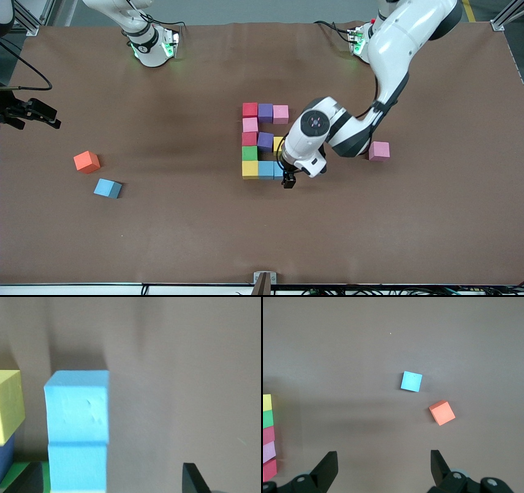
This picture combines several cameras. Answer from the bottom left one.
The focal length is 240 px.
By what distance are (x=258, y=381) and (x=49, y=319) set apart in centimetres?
25.5

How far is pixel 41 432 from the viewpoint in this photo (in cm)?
29.5

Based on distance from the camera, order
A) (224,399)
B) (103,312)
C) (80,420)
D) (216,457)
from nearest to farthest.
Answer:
(80,420)
(103,312)
(224,399)
(216,457)

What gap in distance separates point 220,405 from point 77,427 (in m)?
0.180

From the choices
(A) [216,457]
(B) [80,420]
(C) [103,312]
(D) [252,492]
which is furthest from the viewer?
(D) [252,492]

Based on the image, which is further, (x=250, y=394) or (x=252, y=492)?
(x=252, y=492)

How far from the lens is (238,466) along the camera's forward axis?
0.331m

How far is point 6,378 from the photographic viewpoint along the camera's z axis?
23.8cm

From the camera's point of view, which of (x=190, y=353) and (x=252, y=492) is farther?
(x=252, y=492)

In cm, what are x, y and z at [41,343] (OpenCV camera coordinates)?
(-9.8, -5.7, 25.8)

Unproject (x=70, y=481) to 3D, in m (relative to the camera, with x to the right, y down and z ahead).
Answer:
(-0.058, 0.084, 0.231)

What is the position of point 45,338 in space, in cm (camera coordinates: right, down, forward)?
(-9.4, -6.1, 25.6)

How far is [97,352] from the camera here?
0.870 ft

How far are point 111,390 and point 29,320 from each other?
4.64 inches

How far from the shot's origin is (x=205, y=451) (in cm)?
31.9

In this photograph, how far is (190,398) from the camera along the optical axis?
292mm

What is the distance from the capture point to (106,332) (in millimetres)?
258

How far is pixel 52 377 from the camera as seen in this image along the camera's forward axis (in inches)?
9.40

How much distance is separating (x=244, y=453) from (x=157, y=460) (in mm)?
119

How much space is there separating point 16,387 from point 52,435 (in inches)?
3.17

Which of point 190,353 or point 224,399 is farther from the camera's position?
point 224,399

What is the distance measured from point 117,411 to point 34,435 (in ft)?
0.358

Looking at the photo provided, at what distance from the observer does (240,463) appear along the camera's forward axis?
0.330m
